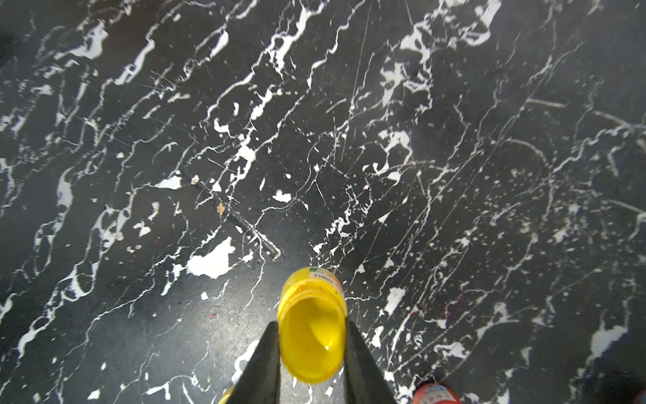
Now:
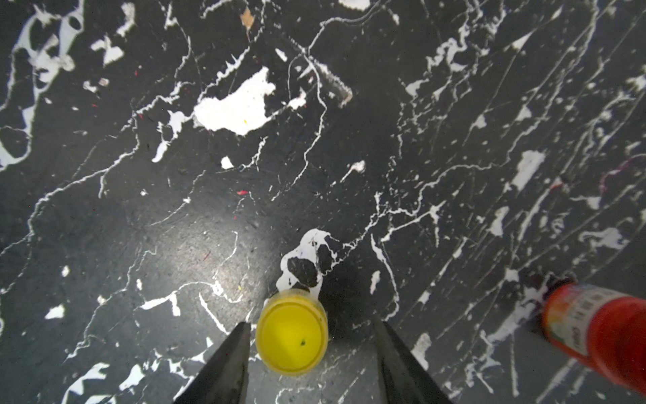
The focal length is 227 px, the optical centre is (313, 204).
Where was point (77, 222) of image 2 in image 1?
[114, 333]
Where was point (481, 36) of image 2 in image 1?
[358, 215]
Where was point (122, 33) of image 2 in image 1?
[151, 219]
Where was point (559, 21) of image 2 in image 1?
[406, 205]
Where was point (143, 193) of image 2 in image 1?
[154, 315]
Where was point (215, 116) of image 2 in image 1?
[199, 267]
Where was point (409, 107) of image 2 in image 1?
[315, 260]
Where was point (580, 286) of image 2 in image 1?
[432, 387]
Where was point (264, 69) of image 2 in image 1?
[229, 238]
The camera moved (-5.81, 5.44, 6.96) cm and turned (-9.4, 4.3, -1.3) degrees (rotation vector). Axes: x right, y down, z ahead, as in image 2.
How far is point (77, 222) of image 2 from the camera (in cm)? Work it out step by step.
In image 1: (114, 333)
Lens distortion: small, but non-square pixels can throw off triangulation
Depth: about 11.1 cm
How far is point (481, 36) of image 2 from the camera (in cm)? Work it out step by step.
In image 1: (358, 215)
Lens distortion: small, but non-square pixels can throw off triangulation
Depth: about 10.7 cm
